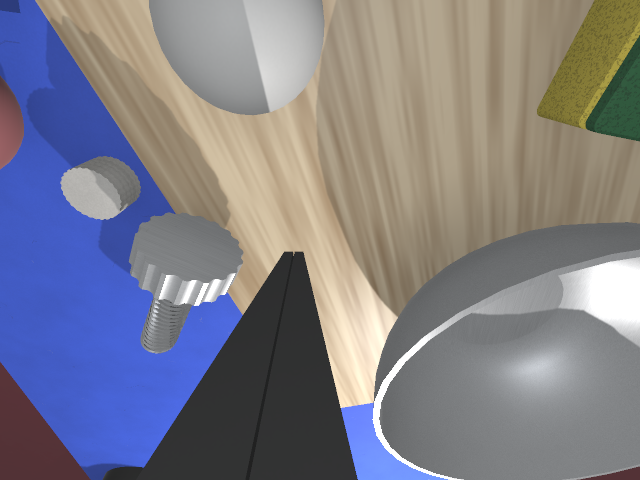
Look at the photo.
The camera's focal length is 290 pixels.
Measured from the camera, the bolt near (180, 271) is 12 centimetres away.
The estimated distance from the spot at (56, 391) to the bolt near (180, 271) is 24 centimetres.
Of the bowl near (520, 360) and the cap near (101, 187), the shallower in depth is the cap.
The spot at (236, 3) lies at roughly 7 centimetres from the camera.
